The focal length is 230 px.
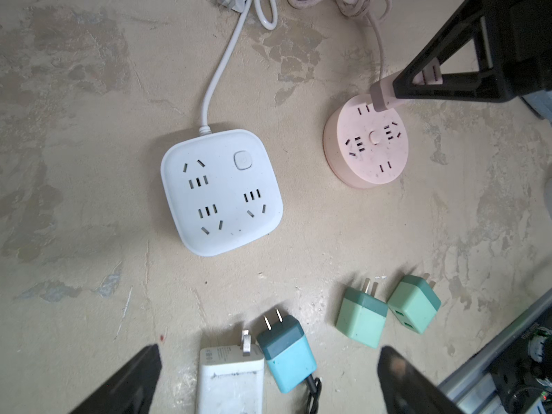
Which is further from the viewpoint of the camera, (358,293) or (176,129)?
(358,293)

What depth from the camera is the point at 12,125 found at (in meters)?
0.183

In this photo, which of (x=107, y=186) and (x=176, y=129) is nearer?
(x=107, y=186)

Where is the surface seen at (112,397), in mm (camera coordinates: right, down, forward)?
(-47, 51, 67)

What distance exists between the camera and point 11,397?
0.554ft

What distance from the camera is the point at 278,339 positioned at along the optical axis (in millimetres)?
212

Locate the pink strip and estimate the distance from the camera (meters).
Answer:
(367, 150), 0.263 meters

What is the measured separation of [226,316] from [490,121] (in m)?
0.491

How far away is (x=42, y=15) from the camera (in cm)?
19.6

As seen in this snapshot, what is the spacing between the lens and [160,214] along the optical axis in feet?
0.699

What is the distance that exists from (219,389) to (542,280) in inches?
20.25

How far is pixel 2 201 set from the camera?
17.6 centimetres

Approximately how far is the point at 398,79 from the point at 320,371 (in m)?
0.274

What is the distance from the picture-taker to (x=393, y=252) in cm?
29.8

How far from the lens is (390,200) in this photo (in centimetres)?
30.4

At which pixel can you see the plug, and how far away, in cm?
(383,95), 21.7 cm

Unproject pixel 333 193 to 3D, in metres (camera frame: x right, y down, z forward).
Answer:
(0.068, -0.016, 0.277)

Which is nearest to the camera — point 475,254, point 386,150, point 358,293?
point 358,293

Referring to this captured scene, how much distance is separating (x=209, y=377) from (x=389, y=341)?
0.690 feet
